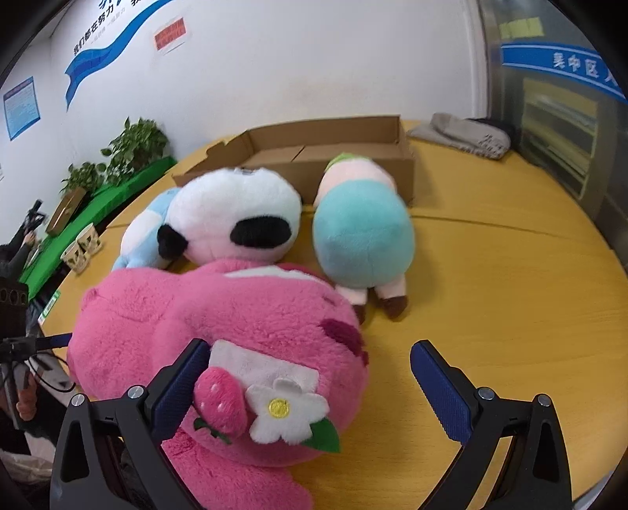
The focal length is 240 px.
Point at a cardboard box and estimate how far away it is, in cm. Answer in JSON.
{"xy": [299, 149], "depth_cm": 59.7}
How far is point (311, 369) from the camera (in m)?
0.10
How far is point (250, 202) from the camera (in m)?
0.22
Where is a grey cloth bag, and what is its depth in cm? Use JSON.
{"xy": [478, 139], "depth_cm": 48.2}
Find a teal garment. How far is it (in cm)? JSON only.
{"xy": [363, 232], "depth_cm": 18.5}
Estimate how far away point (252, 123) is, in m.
0.98
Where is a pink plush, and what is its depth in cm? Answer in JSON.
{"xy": [142, 316], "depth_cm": 14.0}
